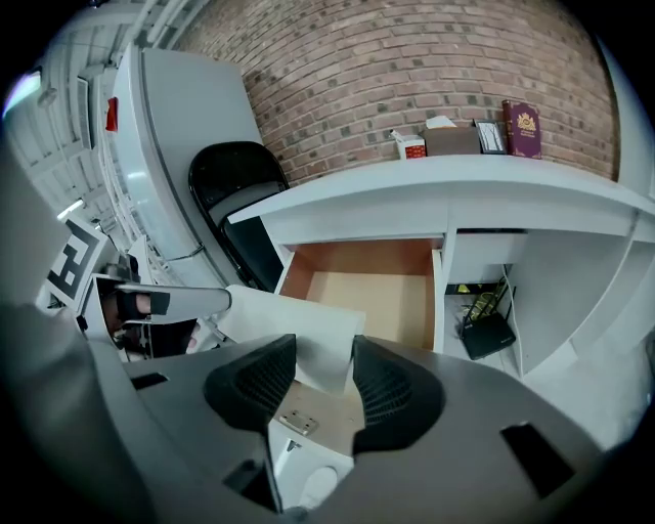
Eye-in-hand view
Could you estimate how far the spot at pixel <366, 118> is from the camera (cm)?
Roughly 50.2 cm from the viewpoint.
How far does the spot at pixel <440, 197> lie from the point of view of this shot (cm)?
The depth is 15.7 cm.
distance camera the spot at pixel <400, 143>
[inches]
Roughly 17.2 in.
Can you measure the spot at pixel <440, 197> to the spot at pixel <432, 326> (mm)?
I get 181 mm.
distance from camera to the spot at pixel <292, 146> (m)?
Maybe 0.676 m.
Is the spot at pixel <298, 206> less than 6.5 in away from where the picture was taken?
No.
